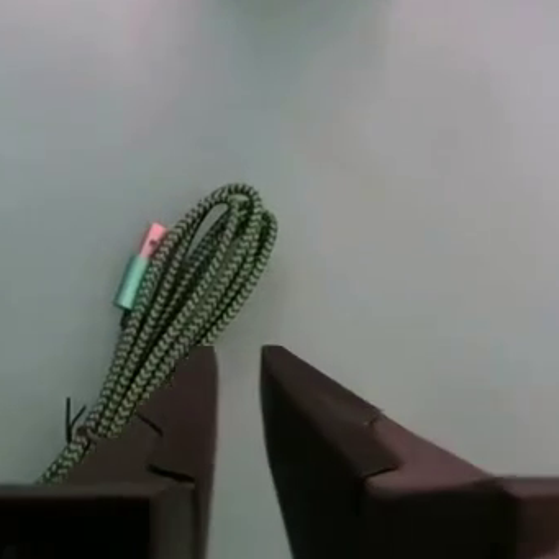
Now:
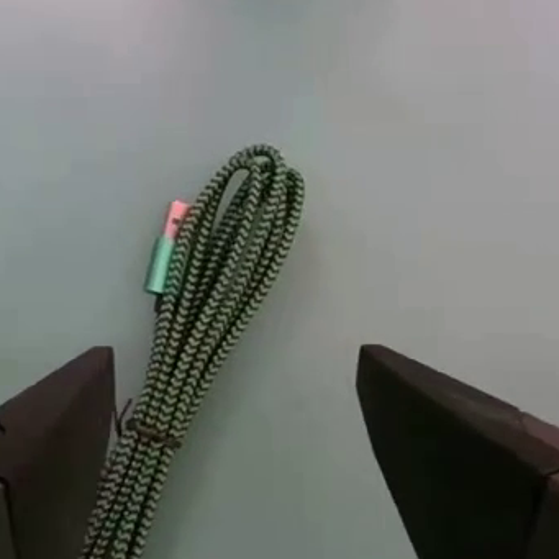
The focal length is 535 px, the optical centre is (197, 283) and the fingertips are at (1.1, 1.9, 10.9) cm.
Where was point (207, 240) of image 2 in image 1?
[180, 264]
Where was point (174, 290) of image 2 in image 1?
[142, 308]
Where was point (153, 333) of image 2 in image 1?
[115, 346]
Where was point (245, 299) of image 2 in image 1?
[208, 325]
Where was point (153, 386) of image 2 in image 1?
[108, 396]
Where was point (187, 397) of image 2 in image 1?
[140, 410]
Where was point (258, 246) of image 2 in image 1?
[227, 278]
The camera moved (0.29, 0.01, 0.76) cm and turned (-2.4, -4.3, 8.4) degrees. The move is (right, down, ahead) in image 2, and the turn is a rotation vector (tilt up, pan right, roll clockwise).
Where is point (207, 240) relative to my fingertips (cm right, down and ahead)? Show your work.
In image 1: (180, 264)
Lens distortion: small
With the camera's turn undone = (180, 264) rotated by (2.4, 4.3, -8.4) degrees = (216, 241)
Shift in x = 216 - 207 = 9 px, too small to triangulate
Depth ~ 16.5 cm
Right of the camera = (x - centre x) * depth / focal length = (207 - 197) * 16.5 / 535 = 0.3 cm
Down from the camera = (y - centre y) * depth / focal length = (240 - 283) * 16.5 / 535 = -1.3 cm
Offset = (right, down, depth) - fingertips = (0.3, -1.3, 16.5) - (1.1, 1.9, 10.9) = (-0.8, -3.2, 5.6) cm
Between the fingers? no
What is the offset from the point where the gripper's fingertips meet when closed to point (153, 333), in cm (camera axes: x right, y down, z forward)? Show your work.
In image 1: (115, 346)
Lens distortion: small
With the camera's turn undone = (115, 346) rotated by (2.4, 4.3, -8.4) degrees = (164, 331)
Shift in x = 164 - 153 = 11 px
Pixels from centre = 164 - 197 = -33 px
Depth = (focal length * move right - pixels from centre * move ahead) / shift = (535 * 0.29 - (-33) * 0.76) / 11 = (155.15 - (-25.08)) / 11 = 180.23 / 11 = 16.4 cm
Right of the camera = (x - centre x) * depth / focal length = (153 - 197) * 16.4 / 535 = -1.3 cm
Down from the camera = (y - centre y) * depth / focal length = (333 - 283) * 16.4 / 535 = 1.5 cm
Offset = (right, down, depth) - fingertips = (-1.3, 1.5, 16.4) - (1.1, 1.9, 10.9) = (-2.4, -0.4, 5.5) cm
Between the fingers? no
